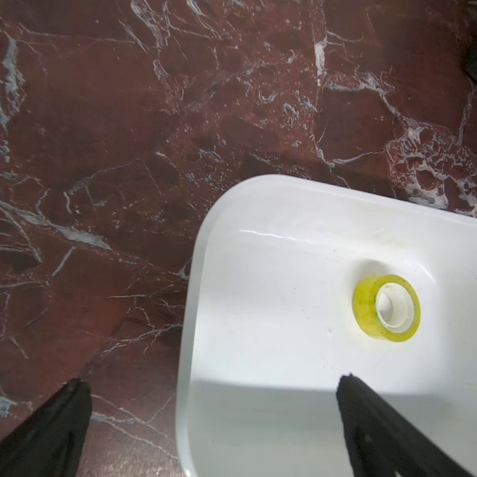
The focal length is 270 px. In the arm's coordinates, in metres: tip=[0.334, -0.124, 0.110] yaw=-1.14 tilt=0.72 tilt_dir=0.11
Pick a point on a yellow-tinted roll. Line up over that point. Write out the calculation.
Yellow-tinted roll: at (384, 300)
Going straight down, the gripper lands at: (176, 344)
Error right in the picture ≈ 0.174 m
Error up in the picture ≈ 0.028 m
Picture right, in the arm's axes = (cos(yaw), sin(yaw)) = (cos(-1.14), sin(-1.14)) = (0.418, -0.909)
Picture up, in the arm's axes = (-sin(yaw), cos(yaw)) = (0.909, 0.418)
Move = error right × picture right + error up × picture up = 0.174 × (0.418, -0.909) + 0.028 × (0.909, 0.418) = (0.098, -0.146) m
Goal = tip + move = (0.334, -0.124) + (0.098, -0.146) = (0.432, -0.270) m
Length of the move = √(0.098² + (-0.146)²) = 0.176 m
Lined up before moving (within 0.02 m)? 0.176 ≥ 0.02, so no
